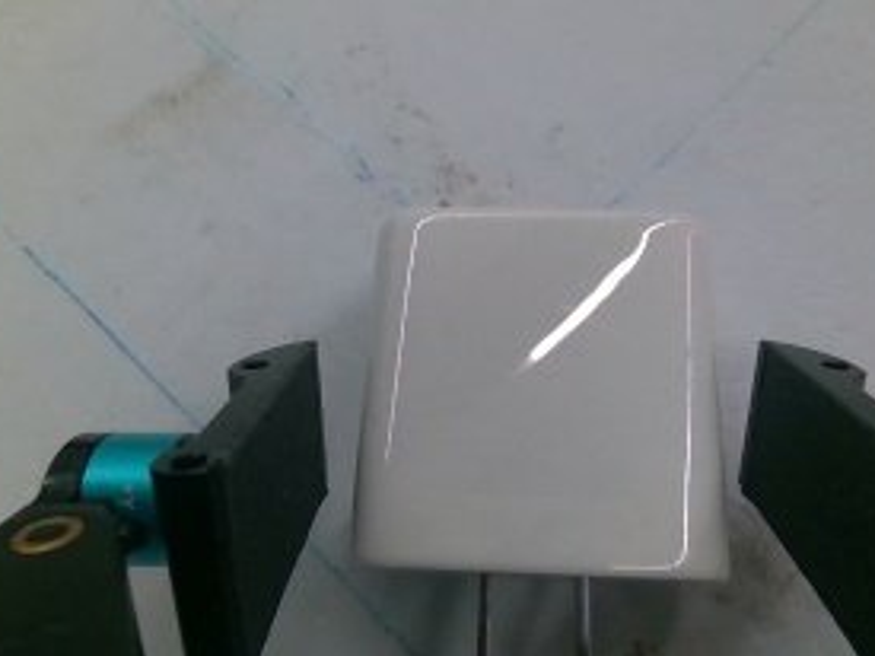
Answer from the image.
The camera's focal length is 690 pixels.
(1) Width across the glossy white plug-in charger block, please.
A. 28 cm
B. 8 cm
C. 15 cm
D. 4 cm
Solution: D
